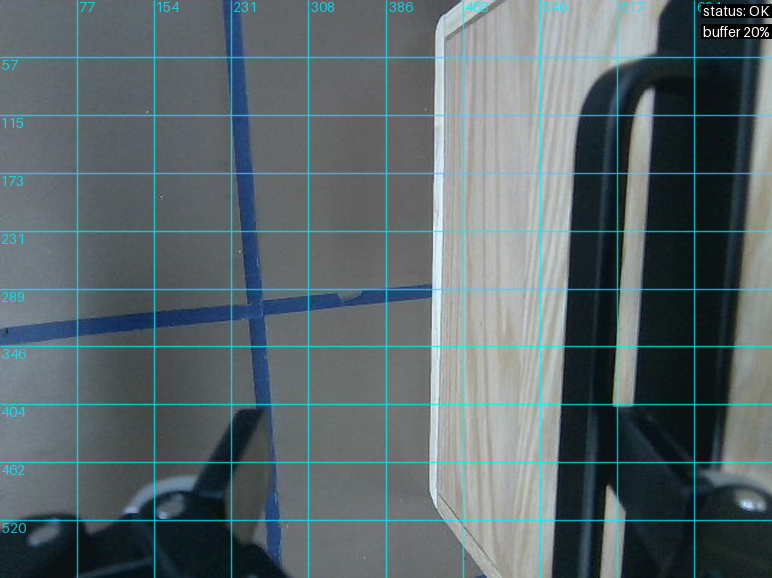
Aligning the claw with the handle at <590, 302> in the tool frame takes 36 mm right and 39 mm up.
